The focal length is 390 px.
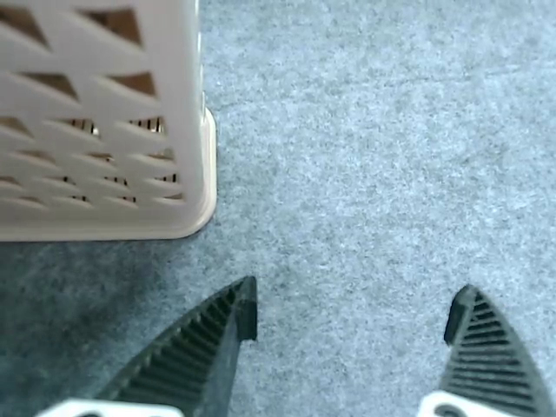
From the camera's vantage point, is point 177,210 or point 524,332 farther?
point 524,332

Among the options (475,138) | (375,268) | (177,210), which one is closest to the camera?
(177,210)

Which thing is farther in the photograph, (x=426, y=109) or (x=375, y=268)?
(x=426, y=109)

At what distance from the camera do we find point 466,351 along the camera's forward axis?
0.314 feet

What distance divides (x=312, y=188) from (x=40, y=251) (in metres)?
0.117

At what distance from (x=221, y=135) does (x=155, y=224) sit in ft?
0.185

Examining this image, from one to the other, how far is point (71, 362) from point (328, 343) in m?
0.098

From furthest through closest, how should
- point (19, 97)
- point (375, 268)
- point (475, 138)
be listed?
point (475, 138), point (375, 268), point (19, 97)

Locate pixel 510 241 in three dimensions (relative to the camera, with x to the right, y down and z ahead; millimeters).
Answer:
(110, 16, 193)

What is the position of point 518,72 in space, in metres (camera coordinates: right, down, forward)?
(0.140, -0.082, 0.238)

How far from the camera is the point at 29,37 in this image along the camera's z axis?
0.068 m

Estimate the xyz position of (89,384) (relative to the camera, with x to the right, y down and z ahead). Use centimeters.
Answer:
(-7.2, 6.4, 14.3)

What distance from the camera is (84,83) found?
0.080 metres

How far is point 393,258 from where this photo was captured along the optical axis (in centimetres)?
18.0

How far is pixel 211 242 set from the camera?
0.169 m

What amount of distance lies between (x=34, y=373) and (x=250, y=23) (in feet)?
0.637

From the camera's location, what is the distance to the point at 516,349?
0.095m

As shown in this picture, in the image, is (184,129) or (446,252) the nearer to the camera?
(184,129)

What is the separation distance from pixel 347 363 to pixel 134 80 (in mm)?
131

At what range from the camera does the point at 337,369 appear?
0.520 feet

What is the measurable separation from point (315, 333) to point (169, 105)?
0.111 m

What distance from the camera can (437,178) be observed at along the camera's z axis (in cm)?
20.0

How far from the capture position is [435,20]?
0.803 ft
